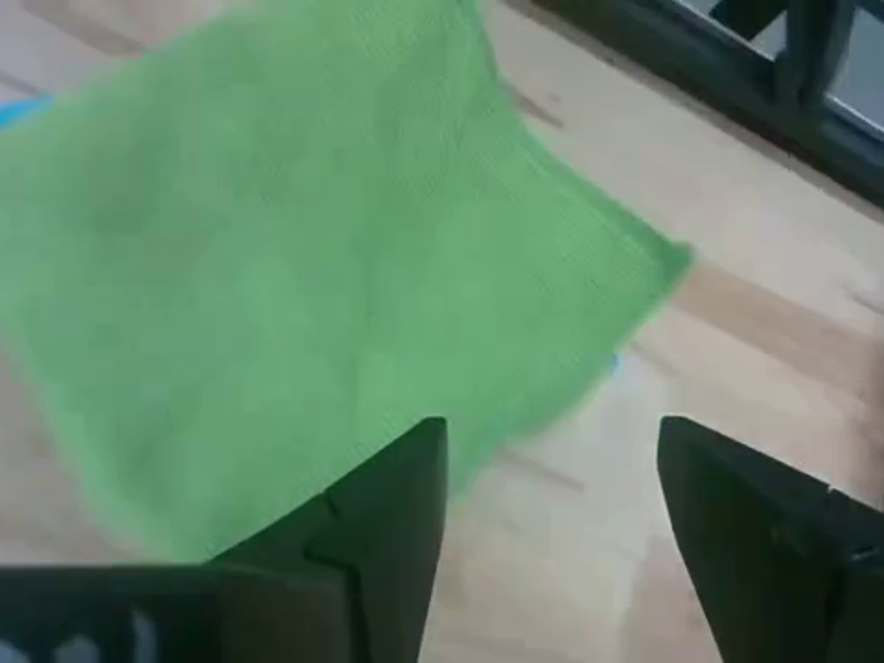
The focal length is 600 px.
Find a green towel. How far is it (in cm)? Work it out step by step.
Position in the image: (275, 240)
Endpoints: (34, 388), (545, 154)
Size in pixels = √((545 − 34)² + (388 − 154)²) = 562 px
True size ≈ 18.3 cm
Depth = focal length × true size / size in pixels = 600 × 18.3 / 562 = 19.5 cm
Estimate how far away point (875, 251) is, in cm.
27.5
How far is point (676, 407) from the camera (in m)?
0.228
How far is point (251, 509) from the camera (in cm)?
17.8
